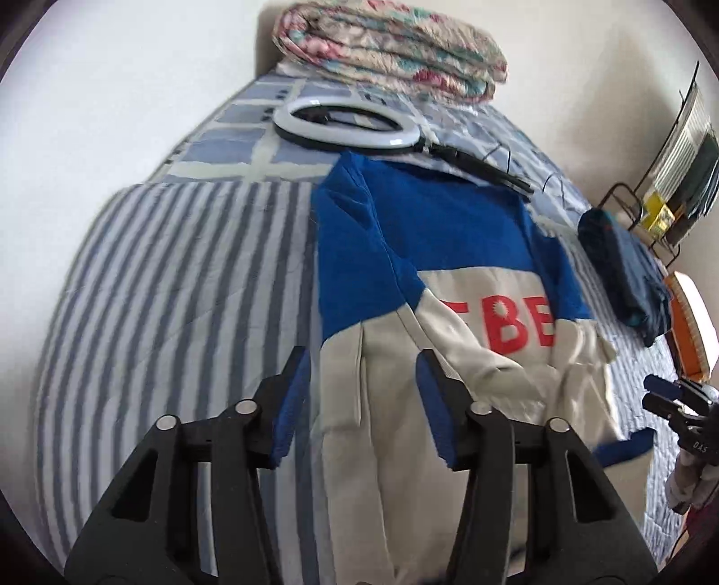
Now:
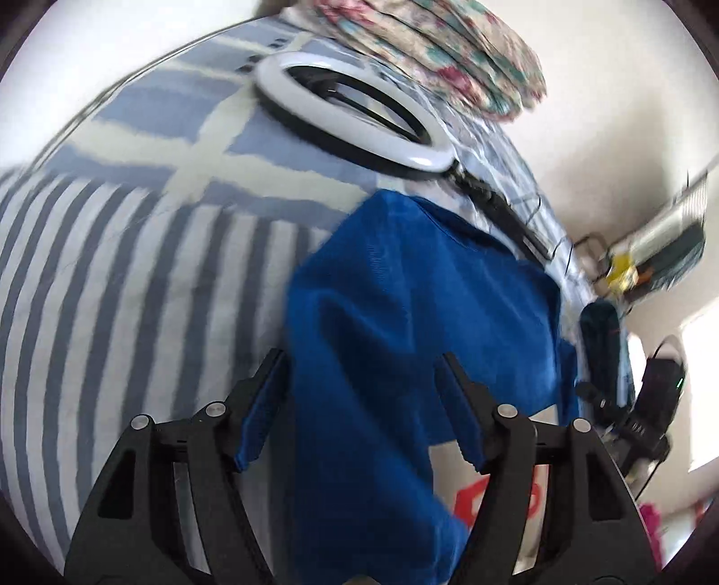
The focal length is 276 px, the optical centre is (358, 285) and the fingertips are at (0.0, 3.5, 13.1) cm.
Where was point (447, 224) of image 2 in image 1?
[407, 170]
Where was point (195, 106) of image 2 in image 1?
[243, 146]
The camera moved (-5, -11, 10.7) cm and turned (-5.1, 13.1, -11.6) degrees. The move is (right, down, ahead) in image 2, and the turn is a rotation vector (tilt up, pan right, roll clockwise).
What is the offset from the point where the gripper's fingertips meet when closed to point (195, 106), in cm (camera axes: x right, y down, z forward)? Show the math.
Match in image 1: (243, 146)
Lens distortion: large, but it mostly cancels out here
With the camera's turn undone = (243, 146) rotated by (5.1, -13.1, 11.6) degrees = (191, 61)
Shift in y = 61 − 106 = -45 px
Pixels from centre = 61 − 285 = -224 px
Depth = (focal length × move down − pixels from centre × move ahead) / shift = (276 × (-11) − (-224) × 10.7) / (-45) = (-3036 − (-2396.8)) / (-45) = -639.2 / (-45) = 14.2 cm
Right of the camera ≈ -11.8 cm
Down from the camera ≈ -13.0 cm
From the fingertips = (right, down, depth) − fingertips = (-11.8, -13.0, 14.2) − (0.0, 3.5, 13.1) = (-11.8, -16.5, 1.1) cm
Between the fingers? no
